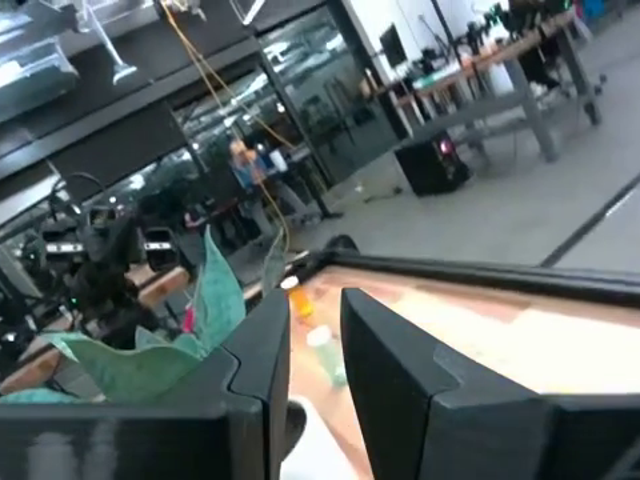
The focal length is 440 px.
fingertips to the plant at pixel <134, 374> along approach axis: 96 mm.
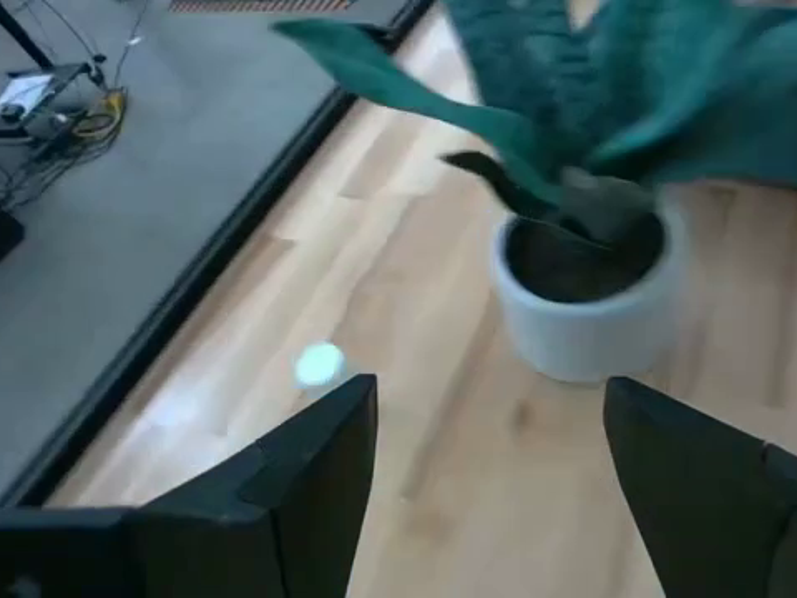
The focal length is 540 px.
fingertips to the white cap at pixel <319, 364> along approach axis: 163 mm.
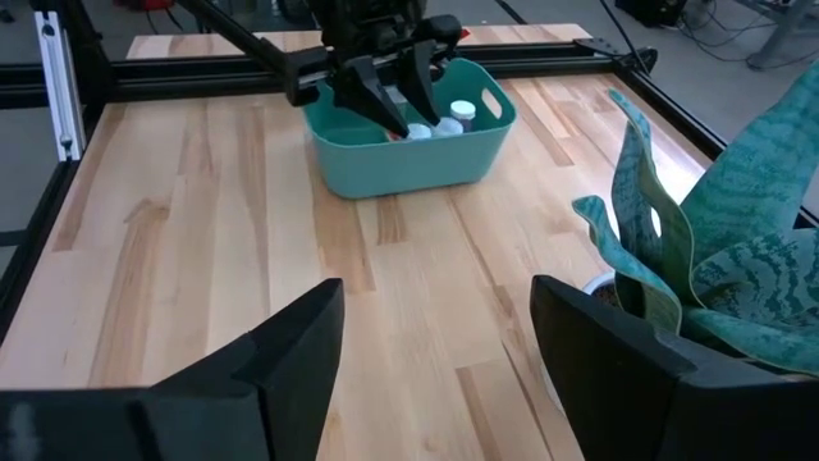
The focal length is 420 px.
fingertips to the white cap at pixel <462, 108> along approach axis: 357 mm.
